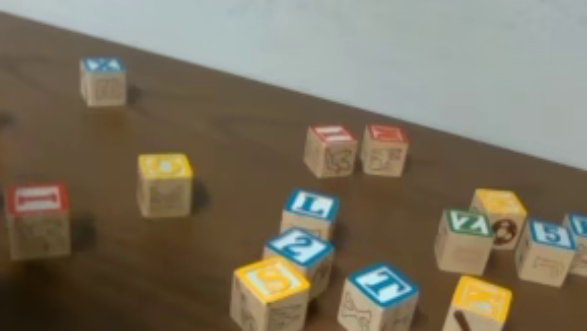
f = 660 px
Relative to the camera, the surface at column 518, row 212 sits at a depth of 17.3 inches.
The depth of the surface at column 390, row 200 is 19.4 inches.
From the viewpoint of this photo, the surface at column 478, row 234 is 16.1 inches away.
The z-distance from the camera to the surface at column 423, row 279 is 16.2 inches.
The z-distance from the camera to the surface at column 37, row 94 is 22.3 inches.
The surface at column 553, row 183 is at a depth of 21.9 inches.
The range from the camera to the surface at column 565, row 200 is 20.9 inches.
